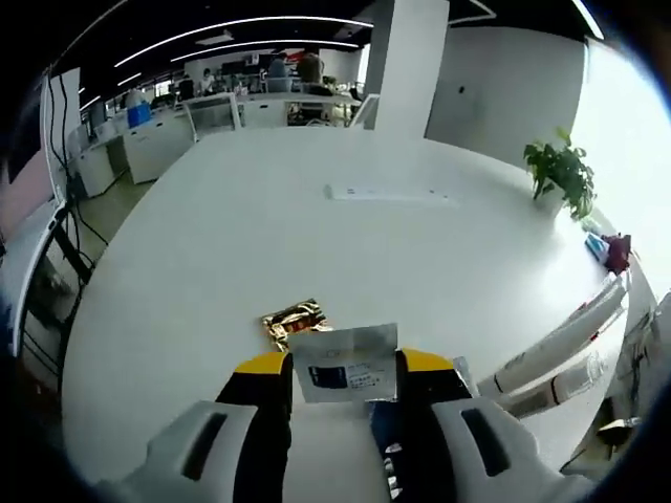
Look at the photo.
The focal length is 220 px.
What's the depth to the silver sachet at (x=346, y=363)? Answer in a sentence.
I'd say 4.6 inches.
What's the depth to the crumpled gold packet at (x=296, y=321)? Answer in a sentence.
I'd say 8.4 inches.
What's the depth to the surface at (x=250, y=308)? Answer in a sentence.
I'd say 8.6 inches.
What's the depth to the white table at (x=315, y=209)? Answer in a sentence.
I'd say 14.4 inches.
